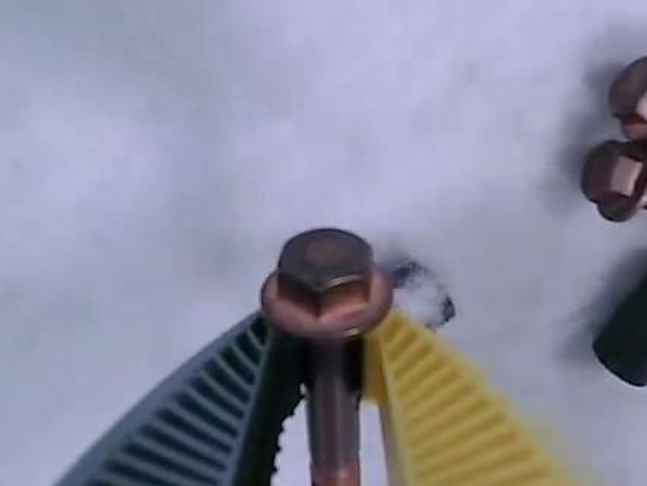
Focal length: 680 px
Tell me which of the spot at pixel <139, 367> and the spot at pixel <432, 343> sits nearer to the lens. spot at pixel <432, 343>
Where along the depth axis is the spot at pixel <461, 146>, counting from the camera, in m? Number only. 0.170
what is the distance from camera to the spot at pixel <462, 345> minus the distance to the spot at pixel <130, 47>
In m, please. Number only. 0.026
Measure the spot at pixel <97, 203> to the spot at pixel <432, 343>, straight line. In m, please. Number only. 0.108
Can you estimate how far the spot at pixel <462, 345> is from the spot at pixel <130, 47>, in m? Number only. 0.118
